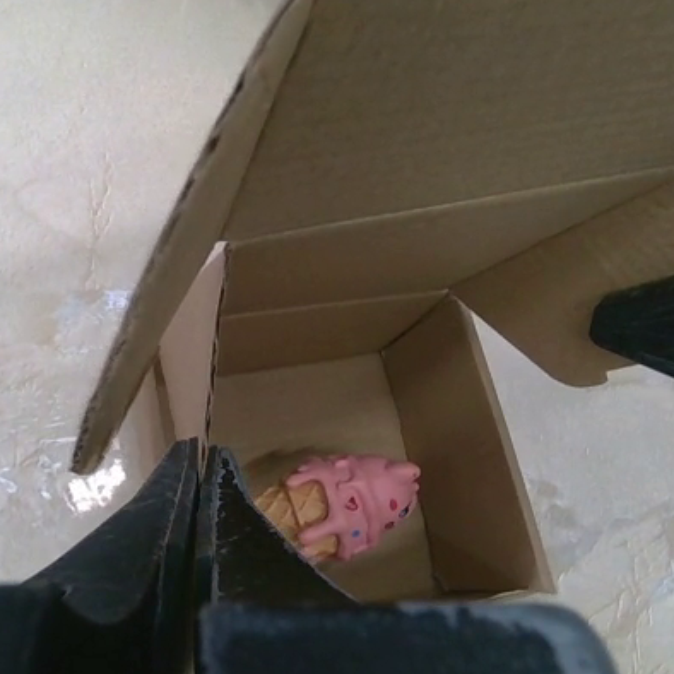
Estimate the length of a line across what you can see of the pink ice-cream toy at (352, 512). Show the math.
True size ≈ 3.3 cm
Edge pixels: (352, 455), (352, 555)
Apparent size = 555 - 455 = 100 px
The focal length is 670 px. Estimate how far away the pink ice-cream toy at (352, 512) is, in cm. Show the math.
Distance = focal length × true size / apparent size = 670 × 3.3 / 100 = 22.1 cm
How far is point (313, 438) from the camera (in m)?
0.258
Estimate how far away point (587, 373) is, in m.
0.181
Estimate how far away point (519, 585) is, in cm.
20.9
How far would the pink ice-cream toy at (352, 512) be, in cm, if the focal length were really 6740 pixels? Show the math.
Distance = focal length × true size / apparent size = 6740 × 3.3 / 100 = 222.4 cm
